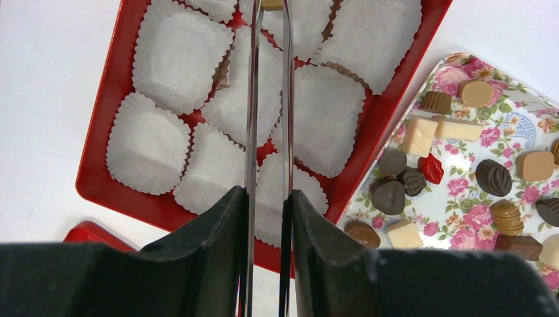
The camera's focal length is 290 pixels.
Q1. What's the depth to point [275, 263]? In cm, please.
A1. ~24.6 cm

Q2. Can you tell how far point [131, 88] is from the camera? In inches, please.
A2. ~9.5 in

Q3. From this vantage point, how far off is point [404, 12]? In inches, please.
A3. ~8.8 in

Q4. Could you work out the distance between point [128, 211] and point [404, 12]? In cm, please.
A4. ~26.9 cm

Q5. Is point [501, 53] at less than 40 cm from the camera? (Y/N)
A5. Y

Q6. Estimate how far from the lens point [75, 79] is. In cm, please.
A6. ~26.0 cm

